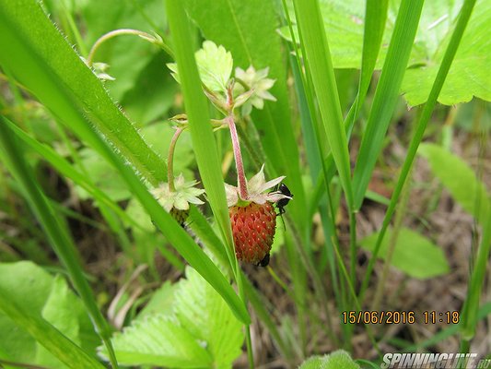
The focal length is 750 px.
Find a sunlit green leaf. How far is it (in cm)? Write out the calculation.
Position in the image: (412, 254)
Edges: (366, 237), (449, 267)
Span in the image = √((449 - 366)² + (267 - 237)²) = 88 px
Actual span ≈ 3.0 cm
Distance from the camera = focal length · actual span / span in the image = 750 · 3.0 / 88 = 25.6 cm
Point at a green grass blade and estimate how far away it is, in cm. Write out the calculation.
Position in the image: (476, 285)
Edges: (464, 343), (490, 214)
Span in the image = √((490 - 464)² + (343 - 214)²) = 132 px
Actual span ≈ 2.8 cm
Distance from the camera = focal length · actual span / span in the image = 750 · 2.8 / 132 = 15.9 cm
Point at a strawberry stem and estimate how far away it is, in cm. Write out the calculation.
Position in the image: (236, 143)
Edges: (229, 82), (244, 199)
Span in the image = √((244 - 229)² + (199 - 82)²) = 118 px
Actual span ≈ 2.5 cm
Distance from the camera = focal length · actual span / span in the image = 750 · 2.5 / 118 = 15.9 cm
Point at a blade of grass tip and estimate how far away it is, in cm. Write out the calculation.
Position in the image: (169, 226)
Edges: (75, 115), (250, 320)
Span in the image = √((250 - 75)² + (320 - 115)²) = 270 px
Actual span ≈ 5.1 cm
Distance from the camera = focal length · actual span / span in the image = 750 · 5.1 / 270 = 14.2 cm
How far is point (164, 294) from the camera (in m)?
0.235
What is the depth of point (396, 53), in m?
0.157
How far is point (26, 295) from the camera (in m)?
0.221
